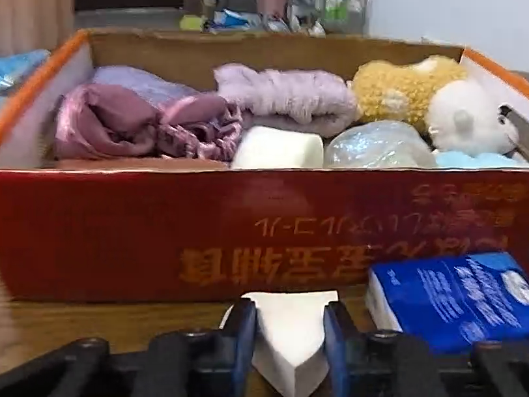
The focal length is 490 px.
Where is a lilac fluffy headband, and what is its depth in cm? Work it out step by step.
Location: (288, 93)
Edges: (214, 74), (356, 111)
Size in the image = √((356 - 214)² + (111 - 74)²) = 147 px
Physical size ≈ 10.7 cm
Distance from the camera = focal length · physical size / size in the image = 490 · 10.7 / 147 = 35.7 cm
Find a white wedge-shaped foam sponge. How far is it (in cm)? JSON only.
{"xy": [292, 344], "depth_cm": 13.5}
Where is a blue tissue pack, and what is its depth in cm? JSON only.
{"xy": [460, 302], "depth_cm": 18.7}
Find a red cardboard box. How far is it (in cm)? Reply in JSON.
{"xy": [229, 227], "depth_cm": 18.6}
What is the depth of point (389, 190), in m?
0.188
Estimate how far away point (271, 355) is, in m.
0.137
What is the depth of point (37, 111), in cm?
23.5
